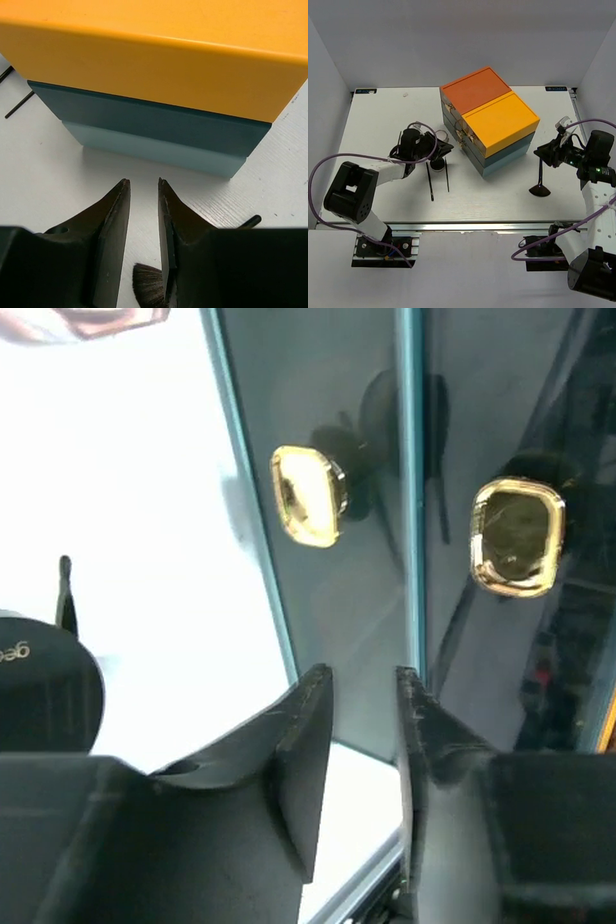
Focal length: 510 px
Do I correct left or right to get aligned with the round black compact located at [32, 693]?
left
